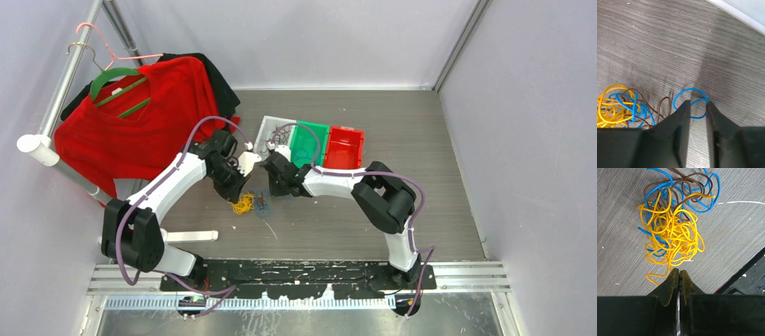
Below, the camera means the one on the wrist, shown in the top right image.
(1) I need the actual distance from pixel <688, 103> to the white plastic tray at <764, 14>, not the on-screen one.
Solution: 8.9 centimetres.
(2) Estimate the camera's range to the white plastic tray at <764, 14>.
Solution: 8.6 centimetres.
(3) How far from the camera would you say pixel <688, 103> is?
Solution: 13.6 centimetres.
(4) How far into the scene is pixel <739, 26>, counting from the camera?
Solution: 12.7 centimetres.
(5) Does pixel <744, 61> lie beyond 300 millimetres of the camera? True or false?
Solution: False.
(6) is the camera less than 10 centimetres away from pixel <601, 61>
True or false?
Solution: False.
